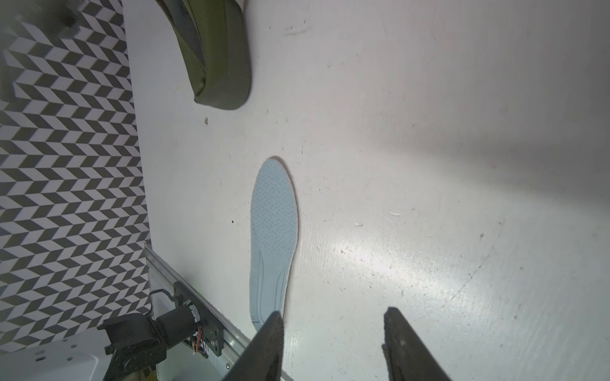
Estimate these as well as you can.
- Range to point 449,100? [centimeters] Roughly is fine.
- 15 centimeters
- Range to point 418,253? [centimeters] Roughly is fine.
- 17 centimeters
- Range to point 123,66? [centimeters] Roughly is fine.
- 50 centimeters
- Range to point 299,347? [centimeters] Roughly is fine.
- 27 centimeters
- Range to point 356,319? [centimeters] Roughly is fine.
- 21 centimeters
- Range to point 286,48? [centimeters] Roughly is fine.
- 22 centimeters
